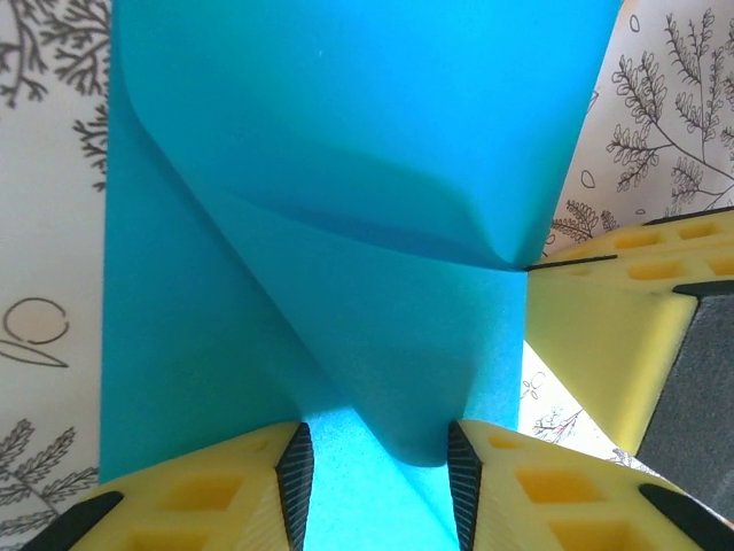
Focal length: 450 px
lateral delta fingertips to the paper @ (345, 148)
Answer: Left by 0.6cm
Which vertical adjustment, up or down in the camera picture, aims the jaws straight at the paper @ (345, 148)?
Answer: Up
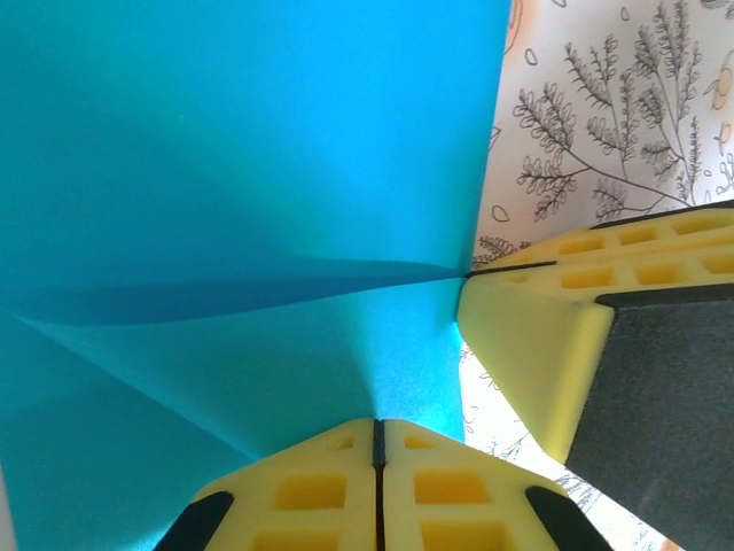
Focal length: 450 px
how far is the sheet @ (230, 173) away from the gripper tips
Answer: 6.1cm
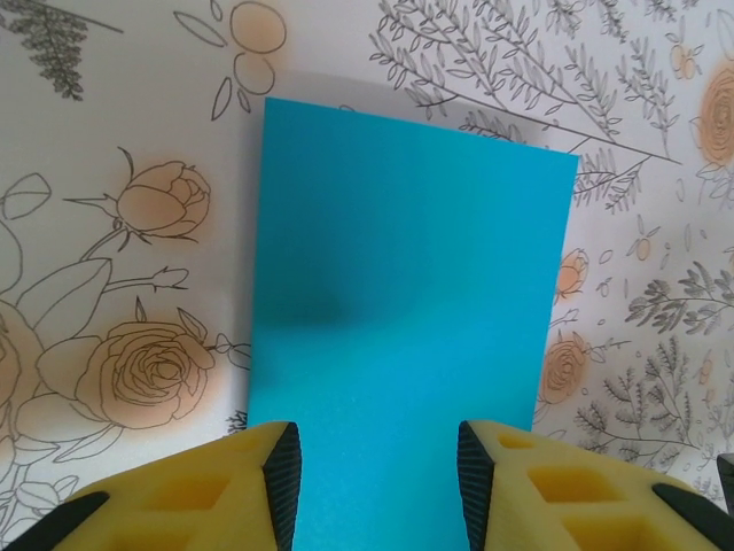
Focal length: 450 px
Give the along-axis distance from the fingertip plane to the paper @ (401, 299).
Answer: 3.7cm
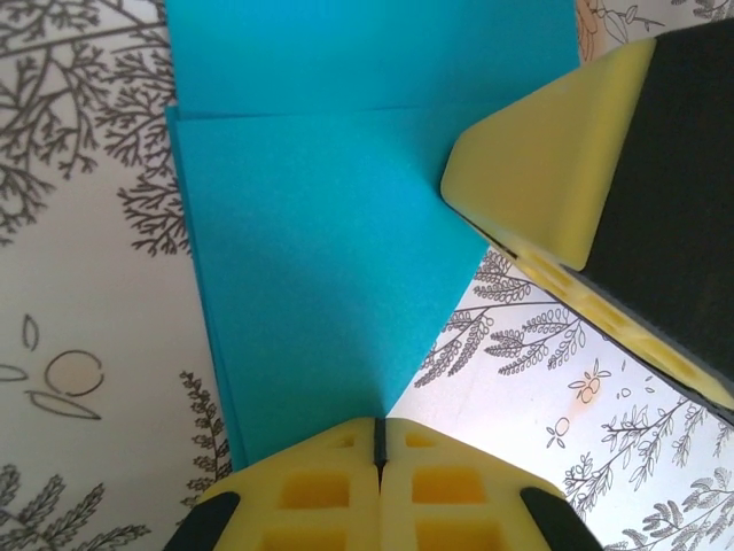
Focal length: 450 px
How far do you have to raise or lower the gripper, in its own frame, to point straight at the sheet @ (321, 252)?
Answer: Up by 3.9cm
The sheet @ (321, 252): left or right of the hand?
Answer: Left
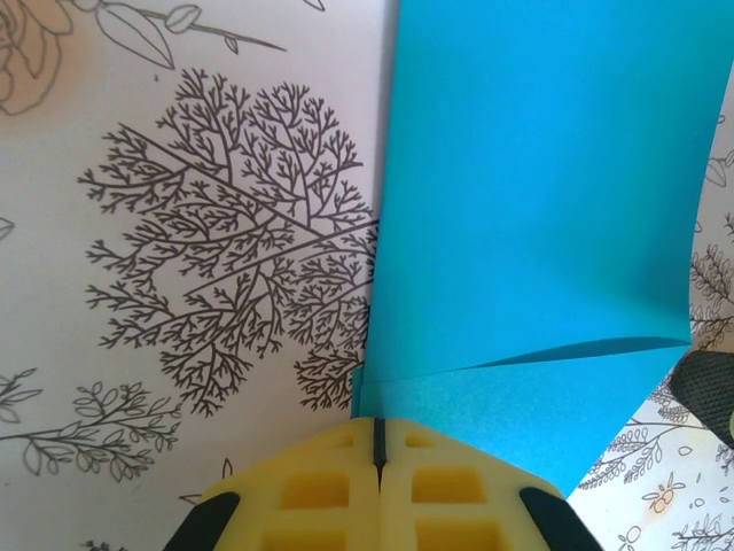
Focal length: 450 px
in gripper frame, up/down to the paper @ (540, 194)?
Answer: Up by 4.4cm
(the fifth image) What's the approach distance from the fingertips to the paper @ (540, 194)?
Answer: 3.0cm
